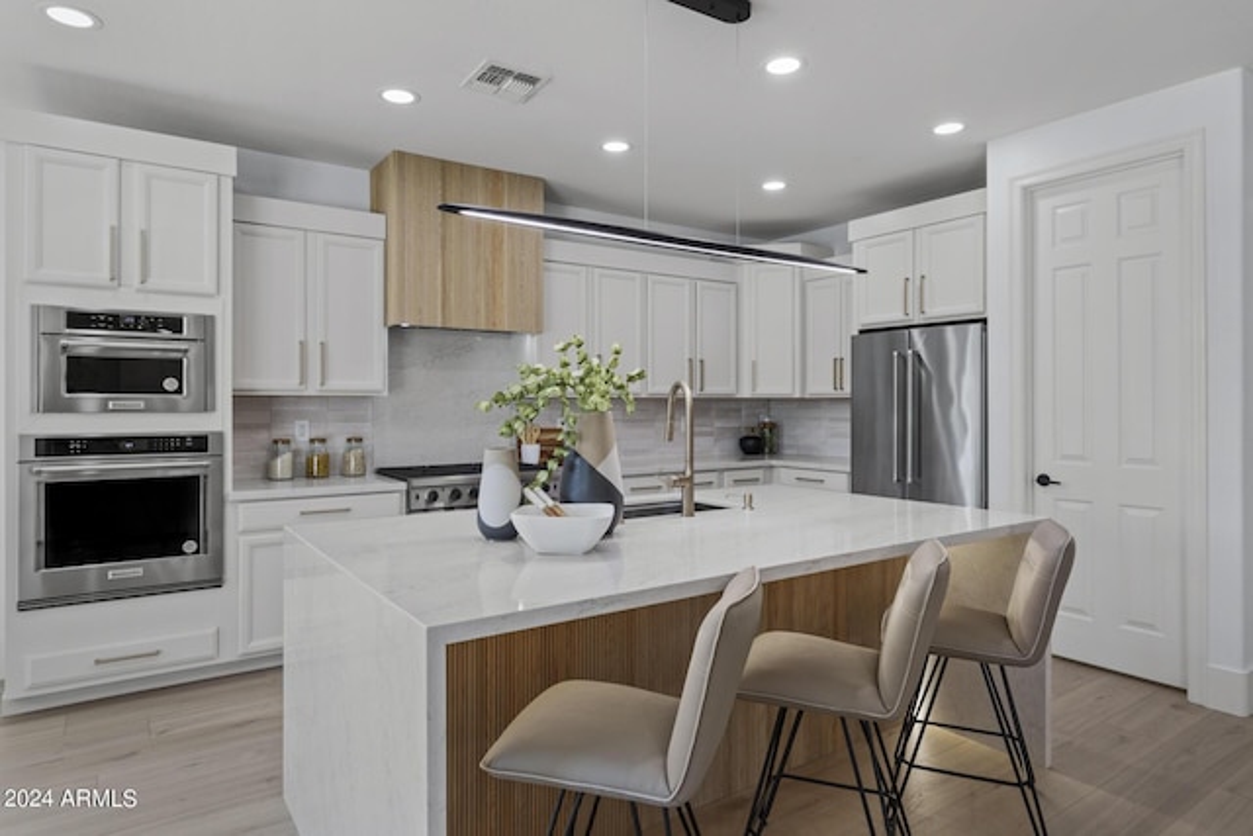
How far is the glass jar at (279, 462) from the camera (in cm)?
398.4
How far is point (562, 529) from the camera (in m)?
1.81
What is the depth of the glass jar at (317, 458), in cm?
409.8
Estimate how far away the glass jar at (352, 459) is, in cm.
421.1
